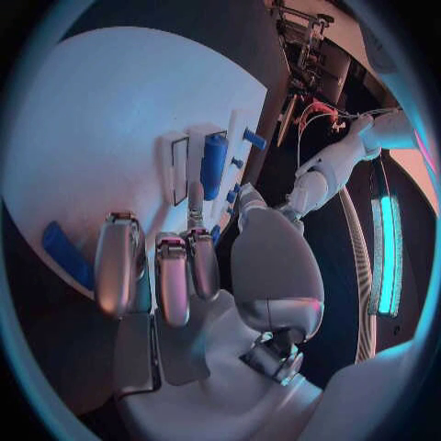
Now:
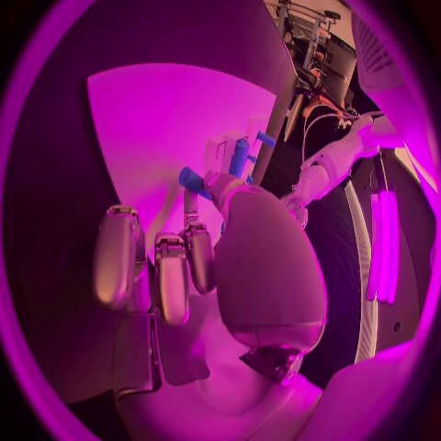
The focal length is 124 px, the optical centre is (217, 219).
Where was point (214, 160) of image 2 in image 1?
[170, 165]
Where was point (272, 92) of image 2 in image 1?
[263, 84]
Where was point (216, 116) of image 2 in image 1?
[169, 98]
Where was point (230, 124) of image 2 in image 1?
[198, 113]
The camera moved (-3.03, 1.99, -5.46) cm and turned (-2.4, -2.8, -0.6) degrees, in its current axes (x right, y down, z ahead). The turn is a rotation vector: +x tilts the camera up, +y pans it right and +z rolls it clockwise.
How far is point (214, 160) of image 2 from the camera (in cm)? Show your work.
Match in image 1: (170, 165)
Lens distortion: too large to triangulate
Depth ≈ 15.1 cm
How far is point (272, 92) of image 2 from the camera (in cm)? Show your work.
Match in image 1: (263, 84)
Lens distortion: too large to triangulate
Depth ≈ 22.4 cm
